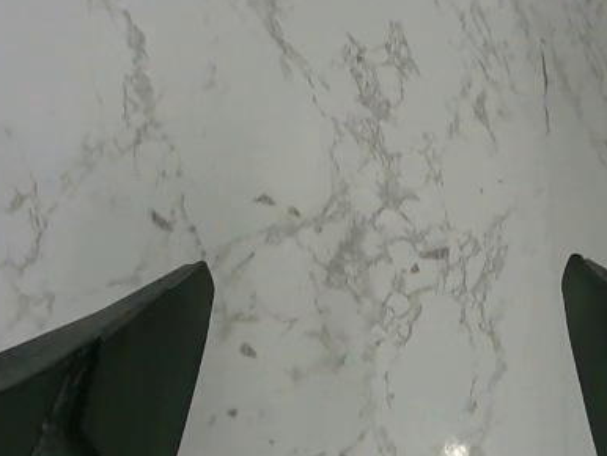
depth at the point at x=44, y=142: 35.0 cm
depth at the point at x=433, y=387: 39.6 cm
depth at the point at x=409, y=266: 41.5 cm
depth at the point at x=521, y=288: 44.6 cm
